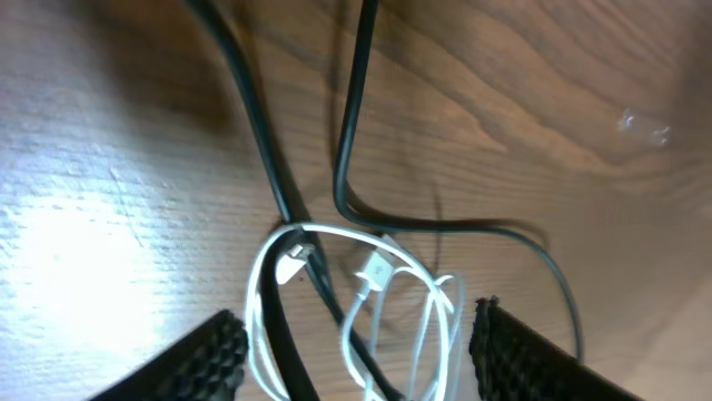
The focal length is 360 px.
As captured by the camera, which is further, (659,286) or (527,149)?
(659,286)

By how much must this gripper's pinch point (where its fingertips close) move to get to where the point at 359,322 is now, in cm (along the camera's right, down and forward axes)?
(0.1, 3.5, 10.9)

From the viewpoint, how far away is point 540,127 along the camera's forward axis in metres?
0.20

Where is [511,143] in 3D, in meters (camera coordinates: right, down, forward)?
(0.082, -0.031, 0.195)

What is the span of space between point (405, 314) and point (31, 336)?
0.17 m

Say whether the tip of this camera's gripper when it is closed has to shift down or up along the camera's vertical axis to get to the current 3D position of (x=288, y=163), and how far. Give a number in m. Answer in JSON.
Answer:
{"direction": "up", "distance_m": 0.048}

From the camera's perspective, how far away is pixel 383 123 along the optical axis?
0.491 feet

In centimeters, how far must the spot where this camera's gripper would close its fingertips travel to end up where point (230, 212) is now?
6.9

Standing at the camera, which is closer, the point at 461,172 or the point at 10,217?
the point at 10,217

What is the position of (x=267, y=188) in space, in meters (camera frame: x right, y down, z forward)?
(-0.035, -0.005, 0.139)

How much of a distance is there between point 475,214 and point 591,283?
228 millimetres

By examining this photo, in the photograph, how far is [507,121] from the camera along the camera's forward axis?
0.610ft

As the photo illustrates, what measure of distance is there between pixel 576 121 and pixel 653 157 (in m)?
0.13

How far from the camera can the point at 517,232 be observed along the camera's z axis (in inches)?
9.51

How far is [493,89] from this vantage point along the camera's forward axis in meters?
0.17

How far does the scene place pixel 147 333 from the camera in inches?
5.61

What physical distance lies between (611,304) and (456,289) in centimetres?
29.7

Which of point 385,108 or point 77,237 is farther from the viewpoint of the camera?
point 385,108

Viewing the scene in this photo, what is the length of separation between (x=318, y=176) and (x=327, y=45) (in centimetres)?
4.9

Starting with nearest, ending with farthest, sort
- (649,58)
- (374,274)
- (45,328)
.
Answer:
(45,328), (374,274), (649,58)

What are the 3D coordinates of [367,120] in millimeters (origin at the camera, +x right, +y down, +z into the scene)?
(3, -32, 145)

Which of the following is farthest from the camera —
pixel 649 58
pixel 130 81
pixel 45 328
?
pixel 649 58

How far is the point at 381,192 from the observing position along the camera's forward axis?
0.545 ft

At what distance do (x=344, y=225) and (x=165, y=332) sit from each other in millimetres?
86

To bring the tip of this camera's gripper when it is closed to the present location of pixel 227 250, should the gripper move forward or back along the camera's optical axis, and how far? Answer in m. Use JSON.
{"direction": "forward", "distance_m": 0.047}

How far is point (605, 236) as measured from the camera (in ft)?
1.04

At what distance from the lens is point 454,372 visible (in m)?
0.29
